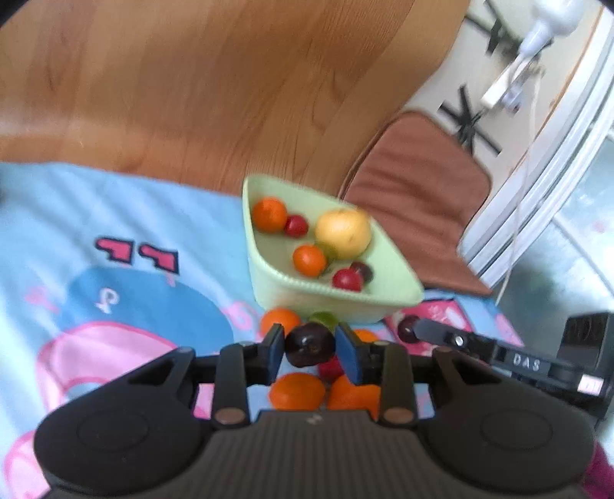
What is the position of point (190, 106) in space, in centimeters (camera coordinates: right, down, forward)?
(-15.2, -19.3, 29.1)

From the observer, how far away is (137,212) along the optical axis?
0.237 m

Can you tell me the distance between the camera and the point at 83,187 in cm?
21.7

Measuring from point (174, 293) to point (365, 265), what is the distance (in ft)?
0.668

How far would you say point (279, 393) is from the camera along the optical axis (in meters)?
0.157

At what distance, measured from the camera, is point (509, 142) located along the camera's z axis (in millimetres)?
490

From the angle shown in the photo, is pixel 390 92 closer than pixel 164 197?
No

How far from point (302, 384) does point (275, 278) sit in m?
0.070

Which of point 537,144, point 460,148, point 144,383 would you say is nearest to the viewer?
point 144,383

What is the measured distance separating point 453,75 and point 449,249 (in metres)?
0.367

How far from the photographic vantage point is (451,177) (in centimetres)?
49.0

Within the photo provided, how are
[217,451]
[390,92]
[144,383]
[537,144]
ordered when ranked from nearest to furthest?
1. [217,451]
2. [144,383]
3. [390,92]
4. [537,144]

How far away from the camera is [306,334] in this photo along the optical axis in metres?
0.146

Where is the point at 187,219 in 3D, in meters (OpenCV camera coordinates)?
(-0.128, -0.045, 0.268)

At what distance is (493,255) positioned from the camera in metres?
0.632

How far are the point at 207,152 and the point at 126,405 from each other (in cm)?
35.6

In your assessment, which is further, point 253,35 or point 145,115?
point 145,115

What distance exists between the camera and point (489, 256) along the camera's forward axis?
641 millimetres

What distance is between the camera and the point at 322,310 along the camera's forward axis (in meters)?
0.224

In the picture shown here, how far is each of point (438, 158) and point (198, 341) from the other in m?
0.467

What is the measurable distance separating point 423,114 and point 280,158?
0.239m

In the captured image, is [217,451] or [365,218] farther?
[365,218]

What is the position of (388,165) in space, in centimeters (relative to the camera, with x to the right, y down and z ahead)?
(12.1, -16.0, 43.5)
